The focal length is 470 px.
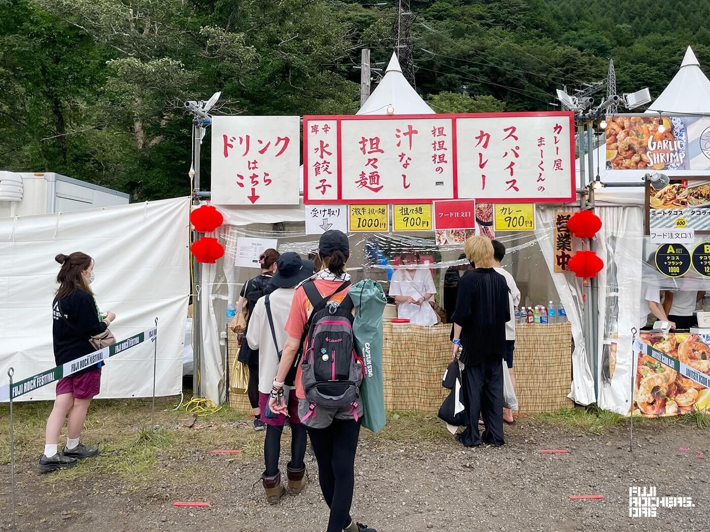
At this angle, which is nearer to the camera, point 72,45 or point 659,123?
point 659,123

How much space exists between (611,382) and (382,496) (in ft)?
8.94

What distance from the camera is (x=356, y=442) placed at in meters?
2.25

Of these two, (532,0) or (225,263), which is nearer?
(225,263)

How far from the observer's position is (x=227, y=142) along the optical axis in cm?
479

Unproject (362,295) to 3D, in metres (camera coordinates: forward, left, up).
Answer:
(2.21, -0.04, -0.14)

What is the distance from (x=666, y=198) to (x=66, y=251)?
5842 millimetres

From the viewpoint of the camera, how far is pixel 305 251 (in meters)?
4.86

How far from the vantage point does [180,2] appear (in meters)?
11.9

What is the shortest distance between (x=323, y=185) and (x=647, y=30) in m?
49.4

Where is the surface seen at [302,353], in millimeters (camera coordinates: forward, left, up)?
(2395, 266, -445)

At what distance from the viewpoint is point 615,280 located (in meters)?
4.60

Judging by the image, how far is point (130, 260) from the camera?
4.72 metres

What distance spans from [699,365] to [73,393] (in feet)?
17.9

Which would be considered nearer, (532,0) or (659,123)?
(659,123)

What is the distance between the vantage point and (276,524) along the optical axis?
2.74 meters

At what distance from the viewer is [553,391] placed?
457cm

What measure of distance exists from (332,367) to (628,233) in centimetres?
378

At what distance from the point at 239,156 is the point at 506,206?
2.71 m

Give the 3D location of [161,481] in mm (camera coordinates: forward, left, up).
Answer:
(3318, 1357, -1510)

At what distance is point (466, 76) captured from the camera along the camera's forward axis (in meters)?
33.4

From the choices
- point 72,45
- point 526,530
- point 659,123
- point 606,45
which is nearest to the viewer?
point 526,530

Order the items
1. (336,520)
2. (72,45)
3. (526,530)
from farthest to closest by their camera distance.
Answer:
(72,45) → (526,530) → (336,520)
